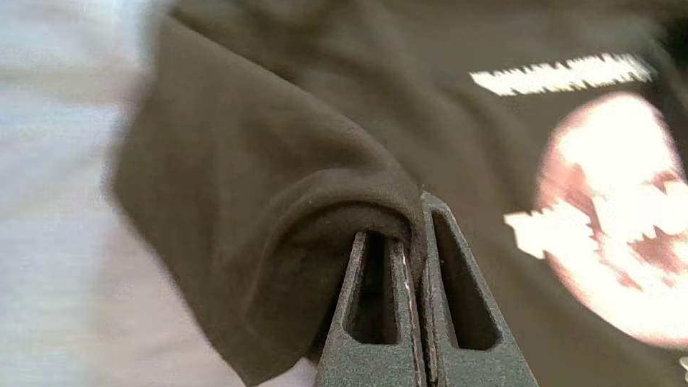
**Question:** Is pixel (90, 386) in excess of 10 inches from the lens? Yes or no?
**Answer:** no

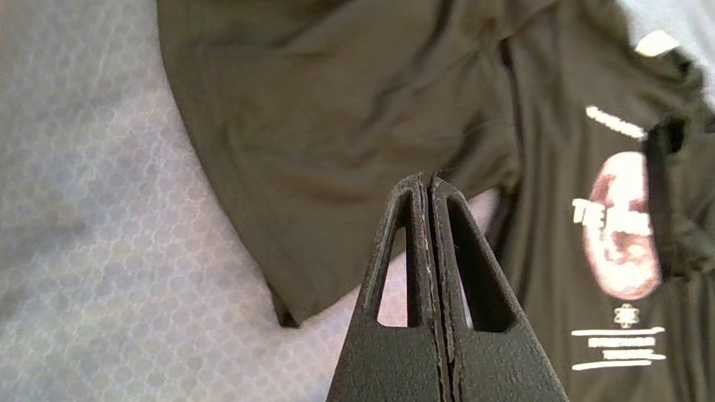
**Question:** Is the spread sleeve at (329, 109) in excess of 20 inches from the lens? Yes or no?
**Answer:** no

